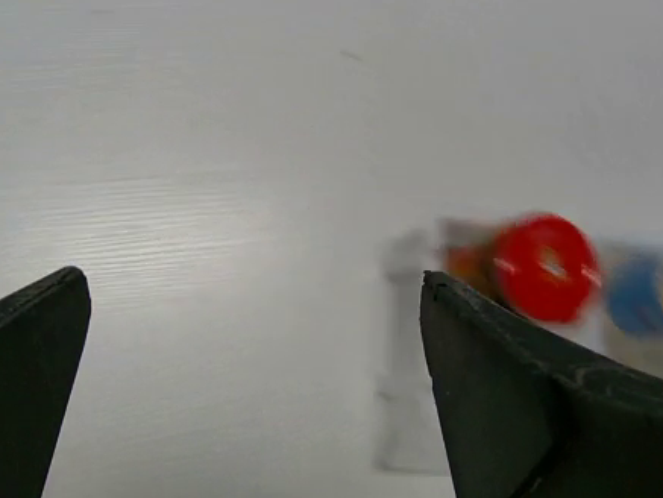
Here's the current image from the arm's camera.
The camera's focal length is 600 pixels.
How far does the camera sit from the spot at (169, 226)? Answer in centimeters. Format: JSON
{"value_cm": 43.3}
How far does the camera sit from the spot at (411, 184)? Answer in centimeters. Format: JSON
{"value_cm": 49.5}
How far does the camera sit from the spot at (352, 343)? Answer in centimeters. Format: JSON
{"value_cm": 45.8}
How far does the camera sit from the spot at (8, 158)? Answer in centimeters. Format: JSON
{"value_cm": 40.7}
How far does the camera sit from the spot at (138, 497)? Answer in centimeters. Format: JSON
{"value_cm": 39.8}
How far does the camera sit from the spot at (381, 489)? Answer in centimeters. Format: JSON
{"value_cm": 44.7}
